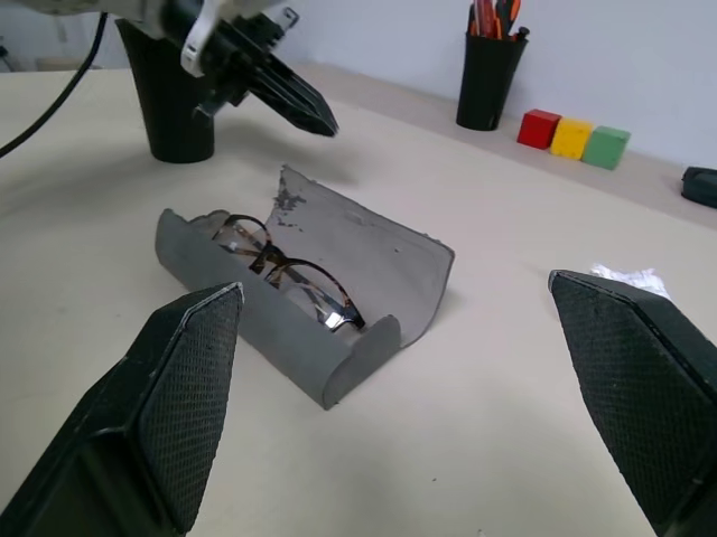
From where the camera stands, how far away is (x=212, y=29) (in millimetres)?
299

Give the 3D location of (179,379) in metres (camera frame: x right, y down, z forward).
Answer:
(-0.028, 0.018, 0.067)

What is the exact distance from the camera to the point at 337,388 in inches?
8.04

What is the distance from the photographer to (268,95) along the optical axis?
33.8 cm

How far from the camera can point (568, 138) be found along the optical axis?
0.55 m

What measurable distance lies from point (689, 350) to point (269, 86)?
1.078 feet

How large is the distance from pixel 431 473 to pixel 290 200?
0.20m

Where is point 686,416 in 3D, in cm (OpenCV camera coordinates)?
(4.5, 2.1, 6.0)

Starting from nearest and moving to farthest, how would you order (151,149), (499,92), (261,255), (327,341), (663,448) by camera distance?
(663,448), (327,341), (261,255), (151,149), (499,92)

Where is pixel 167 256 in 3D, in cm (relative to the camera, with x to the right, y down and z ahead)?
(-11.8, -0.5, 26.8)

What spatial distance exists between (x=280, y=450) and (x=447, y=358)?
101 mm

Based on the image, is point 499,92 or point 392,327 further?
point 499,92

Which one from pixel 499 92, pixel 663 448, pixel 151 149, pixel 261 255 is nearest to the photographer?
pixel 663 448

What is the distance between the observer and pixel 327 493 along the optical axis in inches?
6.55

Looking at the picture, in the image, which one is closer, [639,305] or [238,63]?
[639,305]

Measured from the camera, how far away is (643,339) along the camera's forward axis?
6.9 cm

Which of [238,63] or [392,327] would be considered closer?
[392,327]

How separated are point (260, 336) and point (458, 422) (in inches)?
4.13

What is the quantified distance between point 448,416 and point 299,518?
0.08 m

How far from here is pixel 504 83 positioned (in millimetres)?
597

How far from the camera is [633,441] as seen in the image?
0.07 meters

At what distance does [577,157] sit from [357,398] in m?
0.48

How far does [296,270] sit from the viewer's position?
27.4 centimetres
